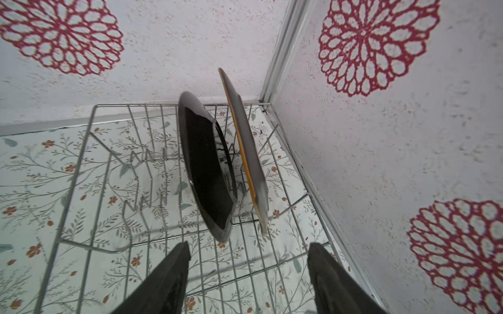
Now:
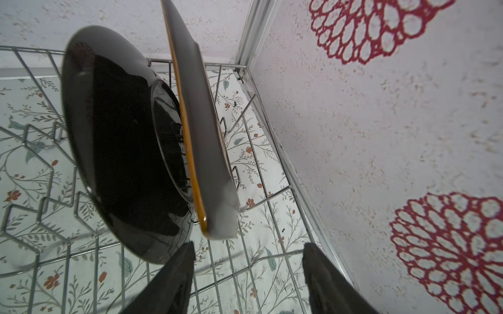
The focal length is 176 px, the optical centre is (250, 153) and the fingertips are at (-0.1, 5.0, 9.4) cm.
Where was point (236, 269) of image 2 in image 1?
[266, 267]
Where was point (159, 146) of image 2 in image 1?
[218, 160]
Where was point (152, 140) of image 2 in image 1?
[215, 156]
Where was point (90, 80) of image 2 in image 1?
[184, 123]
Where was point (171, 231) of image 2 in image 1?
[222, 225]
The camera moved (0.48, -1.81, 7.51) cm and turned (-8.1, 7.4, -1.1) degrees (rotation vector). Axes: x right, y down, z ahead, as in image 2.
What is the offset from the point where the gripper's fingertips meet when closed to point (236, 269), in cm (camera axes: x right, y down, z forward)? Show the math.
Same point in image 1: (266, 267)
Lens distortion: small
With the camera's turn undone = (266, 267) rotated by (8.1, -7.4, 1.1) degrees = (241, 234)
Shift in y = 234 - 269 = -35 px
Pixels from centre = 234 - 153 = 81 px
Depth = (focal length · move down - pixels from centre · move ahead) / shift = (176 · (-1.81) - 81 · 7.51) / (-35) = (-318.56 - 608.31) / (-35) = -926.87 / (-35) = 26.5 cm
Right of the camera ≈ -2.1 cm
Down from the camera ≈ 16.4 cm
From the fingertips = (right, down, depth) - fingertips = (-2.1, 16.4, 26.5) - (-0.1, 5.0, 9.4) = (-2.0, 11.4, 17.1) cm
Between the fingers? no
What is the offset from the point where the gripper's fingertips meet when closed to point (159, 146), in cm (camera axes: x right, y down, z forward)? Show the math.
Same point in image 1: (218, 160)
Lens distortion: small
With the camera's turn undone = (218, 160) rotated by (8.1, -7.4, 1.1) degrees = (194, 134)
Shift in x = 194 - 159 = 35 px
Pixels from centre = 194 - 250 = -56 px
Depth = (focal length · move right - pixels from centre · move ahead) / shift = (176 · 0.48 - (-56) · 7.51) / 35 = (84.48 - (-420.56)) / 35 = 505.04 / 35 = 14.4 cm
Right of the camera = (x - centre x) · depth / focal length = (159 - 250) · 14.4 / 176 = -7.4 cm
Down from the camera = (y - centre y) · depth / focal length = (146 - 153) · 14.4 / 176 = -0.6 cm
From the fingertips = (right, down, depth) - fingertips = (-7.4, -0.6, 14.4) - (-0.1, 5.0, 9.4) = (-7.3, -5.6, 5.0) cm
Between the fingers? no
